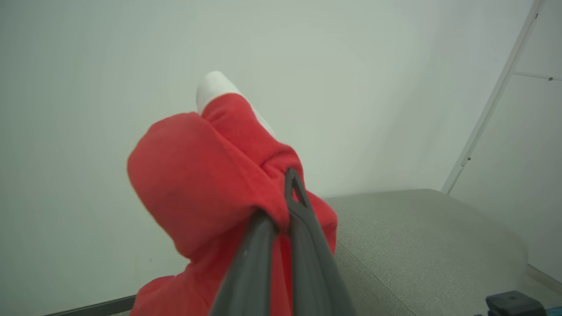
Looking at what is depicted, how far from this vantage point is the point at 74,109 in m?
0.341

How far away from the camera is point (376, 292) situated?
18.19 inches

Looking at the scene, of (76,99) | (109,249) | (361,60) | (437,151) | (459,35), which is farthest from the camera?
(437,151)

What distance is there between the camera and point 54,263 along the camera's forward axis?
0.423m

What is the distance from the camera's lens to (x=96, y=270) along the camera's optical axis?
18.92 inches

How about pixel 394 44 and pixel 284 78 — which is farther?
pixel 394 44

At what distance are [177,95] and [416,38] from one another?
29.98 inches

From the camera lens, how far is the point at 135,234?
0.494 m

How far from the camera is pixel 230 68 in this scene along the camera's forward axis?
448mm

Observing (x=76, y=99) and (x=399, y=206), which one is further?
(x=399, y=206)

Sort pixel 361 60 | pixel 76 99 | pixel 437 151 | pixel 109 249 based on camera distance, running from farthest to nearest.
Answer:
pixel 437 151 → pixel 361 60 → pixel 109 249 → pixel 76 99

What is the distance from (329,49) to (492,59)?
107.6cm

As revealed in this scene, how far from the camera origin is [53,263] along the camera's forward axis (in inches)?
16.56

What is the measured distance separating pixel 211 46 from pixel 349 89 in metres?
0.414

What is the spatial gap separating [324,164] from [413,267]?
383 millimetres

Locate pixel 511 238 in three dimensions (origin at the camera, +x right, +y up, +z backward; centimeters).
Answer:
(91.8, -28.2, -80.4)

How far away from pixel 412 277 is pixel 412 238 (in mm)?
161

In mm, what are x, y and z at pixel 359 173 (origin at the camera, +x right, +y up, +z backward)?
(315, -23, -871)

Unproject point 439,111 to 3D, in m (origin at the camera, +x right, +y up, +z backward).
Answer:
(0.739, 0.268, -0.982)

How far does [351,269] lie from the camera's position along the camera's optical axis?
1.680 feet

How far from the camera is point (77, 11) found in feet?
0.958

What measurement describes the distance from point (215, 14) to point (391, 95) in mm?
631

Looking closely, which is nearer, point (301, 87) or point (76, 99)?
point (76, 99)
